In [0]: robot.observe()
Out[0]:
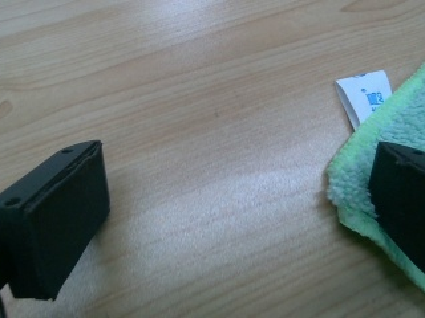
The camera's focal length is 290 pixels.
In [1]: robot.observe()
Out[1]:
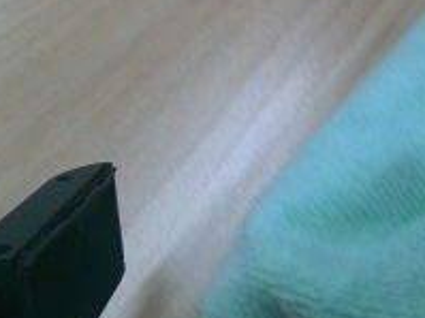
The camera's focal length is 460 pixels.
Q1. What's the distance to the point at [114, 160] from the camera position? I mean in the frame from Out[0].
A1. roughly 10.4cm

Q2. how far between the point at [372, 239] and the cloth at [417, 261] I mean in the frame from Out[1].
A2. roughly 1.1cm

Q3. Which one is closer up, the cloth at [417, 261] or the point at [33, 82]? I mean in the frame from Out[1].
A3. the cloth at [417, 261]

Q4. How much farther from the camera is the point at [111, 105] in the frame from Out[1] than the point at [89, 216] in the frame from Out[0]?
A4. 7.7cm

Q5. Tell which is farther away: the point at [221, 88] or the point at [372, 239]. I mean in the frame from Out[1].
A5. the point at [221, 88]

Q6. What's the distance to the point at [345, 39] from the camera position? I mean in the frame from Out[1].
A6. roughly 16.7cm

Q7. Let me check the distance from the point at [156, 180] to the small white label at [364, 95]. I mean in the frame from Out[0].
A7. roughly 8.9cm

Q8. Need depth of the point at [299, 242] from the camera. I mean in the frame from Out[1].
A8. roughly 9.4cm

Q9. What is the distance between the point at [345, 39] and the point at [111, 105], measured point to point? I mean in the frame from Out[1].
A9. roughly 8.5cm

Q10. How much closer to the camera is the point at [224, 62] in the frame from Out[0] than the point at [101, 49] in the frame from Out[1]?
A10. 4.2cm

